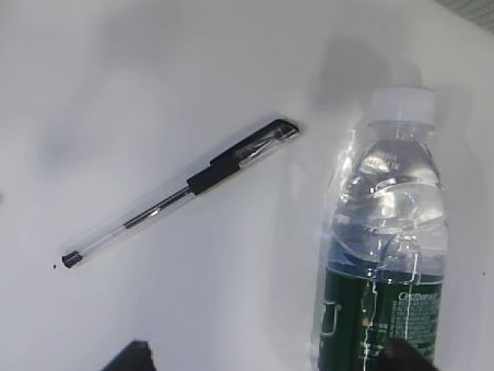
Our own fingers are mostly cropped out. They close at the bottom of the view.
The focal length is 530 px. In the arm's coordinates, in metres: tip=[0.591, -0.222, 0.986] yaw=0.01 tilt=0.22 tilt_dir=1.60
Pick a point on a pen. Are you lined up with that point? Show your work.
Pen: at (179, 193)
Going straight down, the gripper lands at: (259, 219)
Gap right in the image ≈ -0.045 m
Gap up in the image ≈ 0.015 m
Image right, in the arm's axes = (cos(yaw), sin(yaw)) = (cos(0.01), sin(0.01)) = (1.000, 0.010)
Image up, in the arm's axes = (-sin(yaw), cos(yaw)) = (-0.010, 1.000)
Move = gap right × image right + gap up × image up = -0.045 × (1.000, 0.010) + 0.015 × (-0.010, 1.000) = (-0.045, 0.015) m
New position = tip + move = (0.591, -0.222) + (-0.045, 0.015) = (0.546, -0.207) m
Distance to move = √((-0.045)² + 0.015²) = 0.047 m
Lined up (within 0.02 m)? 0.047 ≥ 0.02, so no
